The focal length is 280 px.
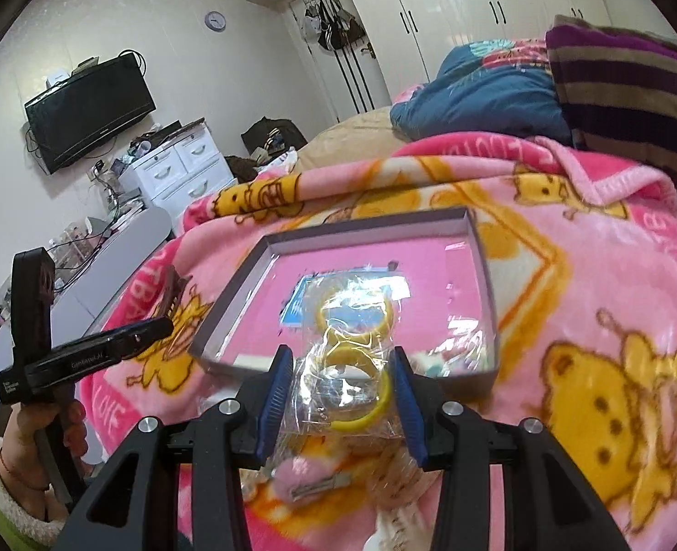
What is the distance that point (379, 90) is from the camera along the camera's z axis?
2.606m

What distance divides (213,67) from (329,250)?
2.271m

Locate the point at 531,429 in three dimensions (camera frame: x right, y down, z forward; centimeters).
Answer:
(5.7, 4.5, 5.9)

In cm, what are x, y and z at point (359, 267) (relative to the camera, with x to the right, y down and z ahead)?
(2.5, -1.0, 34.8)

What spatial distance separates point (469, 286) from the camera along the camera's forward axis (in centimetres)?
26.9

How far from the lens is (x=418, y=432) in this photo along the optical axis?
0.223ft

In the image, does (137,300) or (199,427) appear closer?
(199,427)

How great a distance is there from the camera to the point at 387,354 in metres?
0.112

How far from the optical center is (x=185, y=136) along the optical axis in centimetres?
124.9

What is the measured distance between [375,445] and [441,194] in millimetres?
378

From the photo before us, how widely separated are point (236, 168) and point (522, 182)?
1.650 m

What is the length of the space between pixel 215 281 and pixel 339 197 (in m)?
0.271

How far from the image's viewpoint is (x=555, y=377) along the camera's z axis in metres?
0.164

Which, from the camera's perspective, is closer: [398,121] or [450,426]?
[450,426]

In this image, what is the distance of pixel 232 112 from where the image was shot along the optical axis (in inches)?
74.80

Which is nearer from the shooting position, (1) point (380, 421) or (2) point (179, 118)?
(1) point (380, 421)

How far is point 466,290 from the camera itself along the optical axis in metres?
0.267

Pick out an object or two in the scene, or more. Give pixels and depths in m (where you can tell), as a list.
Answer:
- wall TV (91, 111)
- pink clip (306, 478): 0.151 m
- white comb clip (389, 542)
